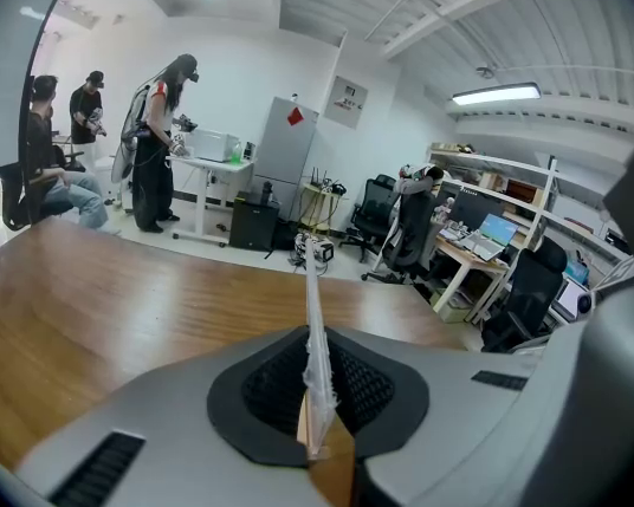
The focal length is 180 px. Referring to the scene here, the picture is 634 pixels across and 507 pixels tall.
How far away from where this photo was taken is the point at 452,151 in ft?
7.14

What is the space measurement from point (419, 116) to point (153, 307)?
3.74m

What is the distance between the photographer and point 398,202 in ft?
8.23

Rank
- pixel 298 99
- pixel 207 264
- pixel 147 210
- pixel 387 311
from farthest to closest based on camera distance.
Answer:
pixel 298 99 → pixel 147 210 → pixel 387 311 → pixel 207 264

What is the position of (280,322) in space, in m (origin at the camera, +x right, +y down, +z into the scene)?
(-0.055, 0.108, 0.270)

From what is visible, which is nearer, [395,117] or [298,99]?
[298,99]

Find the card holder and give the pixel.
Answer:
[314, 291]

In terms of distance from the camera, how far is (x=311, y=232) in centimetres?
215.8

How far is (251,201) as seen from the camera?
1.55m

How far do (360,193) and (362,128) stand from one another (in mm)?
954

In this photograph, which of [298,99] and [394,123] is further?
[394,123]

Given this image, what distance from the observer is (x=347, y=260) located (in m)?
2.29

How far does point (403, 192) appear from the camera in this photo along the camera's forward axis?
4.165 feet

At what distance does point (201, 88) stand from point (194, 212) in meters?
1.72

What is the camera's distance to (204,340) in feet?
0.65

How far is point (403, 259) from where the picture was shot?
144.7cm

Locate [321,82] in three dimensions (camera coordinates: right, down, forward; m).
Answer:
(0.070, -2.346, 1.817)

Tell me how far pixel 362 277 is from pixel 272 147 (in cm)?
173.9
